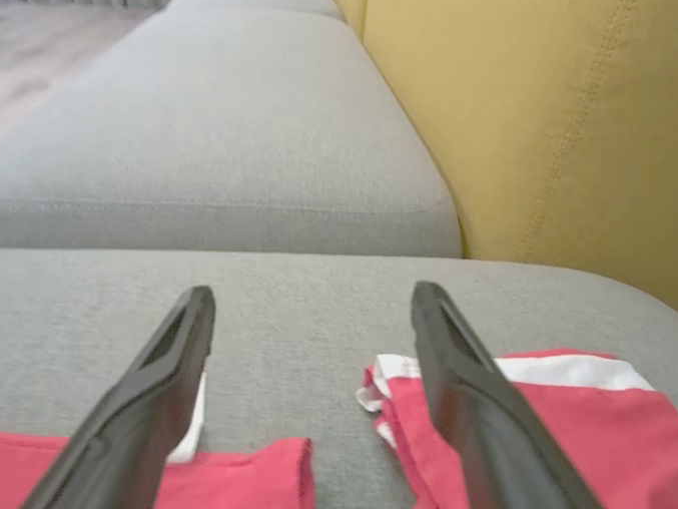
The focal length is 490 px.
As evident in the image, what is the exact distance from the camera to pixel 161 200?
0.49 metres

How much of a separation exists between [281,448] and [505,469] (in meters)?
0.15

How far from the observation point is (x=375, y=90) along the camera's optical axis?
2.654 ft

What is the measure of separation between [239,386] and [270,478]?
65mm

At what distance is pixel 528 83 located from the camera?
483 millimetres

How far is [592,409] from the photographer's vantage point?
235 millimetres

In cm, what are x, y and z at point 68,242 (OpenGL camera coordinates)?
(-26.9, 1.2, -47.2)

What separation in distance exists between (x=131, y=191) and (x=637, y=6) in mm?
467

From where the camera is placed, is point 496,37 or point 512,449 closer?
point 512,449

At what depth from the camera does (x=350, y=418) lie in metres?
0.24

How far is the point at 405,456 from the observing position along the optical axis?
0.20 metres

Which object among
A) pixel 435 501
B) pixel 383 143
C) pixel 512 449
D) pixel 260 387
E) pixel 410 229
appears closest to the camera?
pixel 512 449

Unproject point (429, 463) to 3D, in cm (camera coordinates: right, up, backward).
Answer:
(3.2, -7.6, -18.0)

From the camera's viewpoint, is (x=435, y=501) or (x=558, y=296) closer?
(x=435, y=501)

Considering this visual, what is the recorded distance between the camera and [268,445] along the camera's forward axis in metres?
0.21

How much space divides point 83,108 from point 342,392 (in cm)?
54.0

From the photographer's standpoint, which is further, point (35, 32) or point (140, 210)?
point (35, 32)

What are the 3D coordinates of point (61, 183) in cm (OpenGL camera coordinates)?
(-28.1, 7.2, -48.1)

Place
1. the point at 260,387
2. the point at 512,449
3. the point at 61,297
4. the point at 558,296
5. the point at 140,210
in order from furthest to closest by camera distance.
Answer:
the point at 140,210 > the point at 558,296 > the point at 61,297 > the point at 260,387 > the point at 512,449

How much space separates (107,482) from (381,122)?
661 mm

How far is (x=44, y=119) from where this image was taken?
58.1 cm

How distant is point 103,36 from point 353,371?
2.72m

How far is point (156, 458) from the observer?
0.246 ft
